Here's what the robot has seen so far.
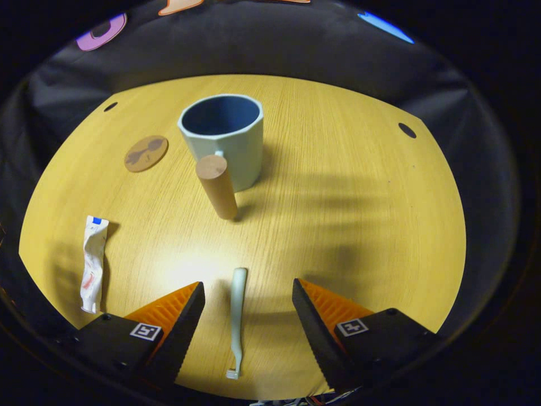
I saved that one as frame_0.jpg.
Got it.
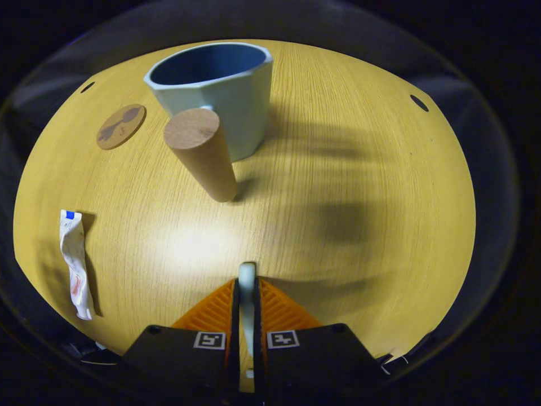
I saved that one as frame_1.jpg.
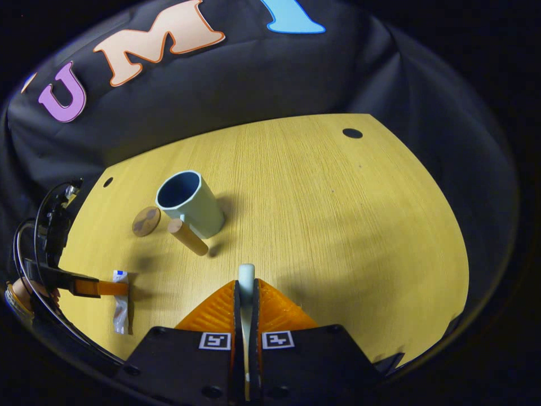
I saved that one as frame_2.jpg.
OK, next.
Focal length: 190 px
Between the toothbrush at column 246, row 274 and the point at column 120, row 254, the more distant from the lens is the point at column 120, row 254.
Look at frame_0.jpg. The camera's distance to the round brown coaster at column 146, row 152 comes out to 222mm.
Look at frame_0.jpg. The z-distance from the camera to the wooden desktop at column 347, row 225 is 192mm.
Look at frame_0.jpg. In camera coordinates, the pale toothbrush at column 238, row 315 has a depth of 139mm.
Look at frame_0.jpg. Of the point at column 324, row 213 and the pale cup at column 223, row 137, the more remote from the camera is the point at column 324, row 213.
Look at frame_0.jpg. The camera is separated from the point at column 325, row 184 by 214mm.
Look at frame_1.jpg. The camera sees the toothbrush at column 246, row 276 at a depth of 124mm.
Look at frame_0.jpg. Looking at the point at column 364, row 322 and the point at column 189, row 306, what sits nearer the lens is the point at column 364, row 322.
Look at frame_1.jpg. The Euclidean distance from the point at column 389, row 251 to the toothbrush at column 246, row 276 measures 137mm.
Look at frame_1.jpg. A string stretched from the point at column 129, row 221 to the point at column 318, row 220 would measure 169mm.
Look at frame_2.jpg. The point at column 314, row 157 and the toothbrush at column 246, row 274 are 300mm apart.
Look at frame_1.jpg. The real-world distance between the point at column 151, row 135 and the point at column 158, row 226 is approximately 113mm.
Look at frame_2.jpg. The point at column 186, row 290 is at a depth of 215mm.
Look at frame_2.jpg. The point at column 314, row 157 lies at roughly 353mm from the camera.
